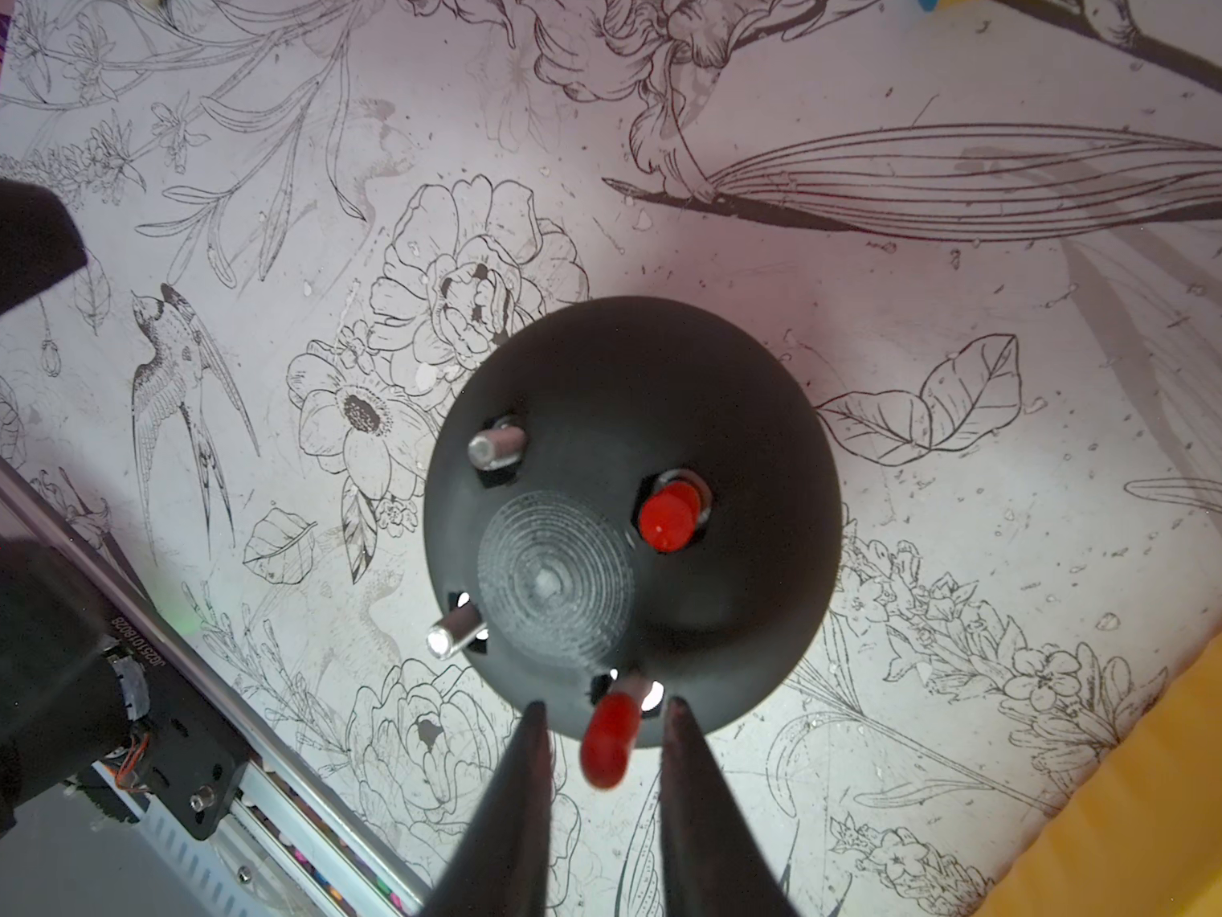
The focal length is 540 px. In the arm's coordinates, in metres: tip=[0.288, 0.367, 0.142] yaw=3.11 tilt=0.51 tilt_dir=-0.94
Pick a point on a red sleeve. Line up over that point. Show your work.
Red sleeve: at (672, 517)
Going straight down, the gripper lands at: (606, 733)
Offset right in the picture: about 0.010 m
Offset up in the picture: about 0.035 m
Picture right, in the arm's axes = (cos(yaw), sin(yaw)) = (cos(3.11), sin(3.11)) = (-1.000, 0.032)
Picture up, in the arm's axes = (-sin(yaw), cos(yaw)) = (-0.032, -1.000)
Move = offset right * picture right + offset up * picture up = 0.010 * (-1.000, 0.032) + 0.035 * (-0.032, -1.000) = (-0.011, -0.035) m
New position = tip + move = (0.288, 0.367) + (-0.011, -0.035) = (0.277, 0.332) m
Distance to move = sqrt((-0.011)^2 + (-0.035)^2) = 0.037 m
Lined up already (within 0.02 m)? 0.037 >= 0.02, so no
